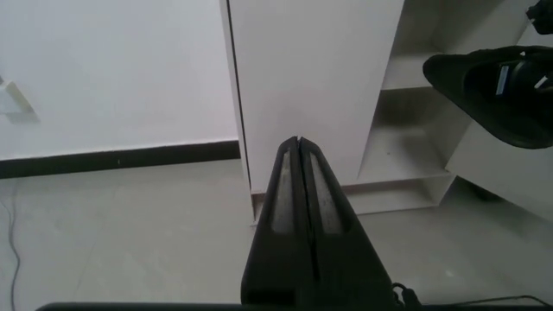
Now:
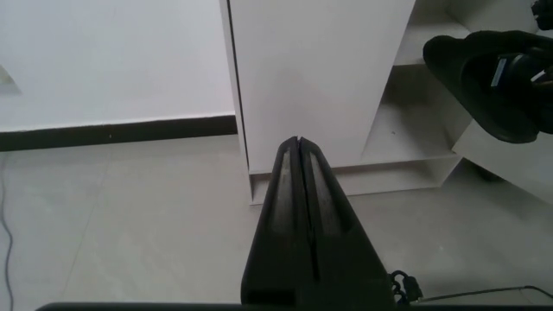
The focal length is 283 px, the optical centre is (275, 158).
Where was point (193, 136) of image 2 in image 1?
[198, 161]
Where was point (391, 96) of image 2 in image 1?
[384, 120]
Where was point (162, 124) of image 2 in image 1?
[169, 150]
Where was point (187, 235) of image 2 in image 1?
[191, 256]
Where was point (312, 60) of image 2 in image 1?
[307, 85]
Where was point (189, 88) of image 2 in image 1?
[195, 115]
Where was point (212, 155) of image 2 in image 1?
[215, 178]
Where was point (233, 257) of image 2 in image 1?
[236, 277]
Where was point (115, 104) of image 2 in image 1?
[125, 131]
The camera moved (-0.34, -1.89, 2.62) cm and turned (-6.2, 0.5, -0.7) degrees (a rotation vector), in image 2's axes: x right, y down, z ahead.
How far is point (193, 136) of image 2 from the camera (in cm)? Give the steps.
In image 1: (198, 161)
Lens distortion: small
Corrected for the turn = (198, 161) rotated by (6.2, -0.5, 0.7) degrees = (195, 129)
Disparity in y = 129 - 136 = -7 px, too small to triangulate
Depth: about 67.5 cm
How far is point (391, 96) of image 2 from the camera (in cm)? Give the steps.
In image 1: (384, 120)
Lens distortion: small
Corrected for the turn = (384, 120) rotated by (6.2, -0.5, 0.7) degrees = (384, 90)
Disparity in x = 384 - 391 = -7 px, too small to triangulate
Depth: about 59.4 cm
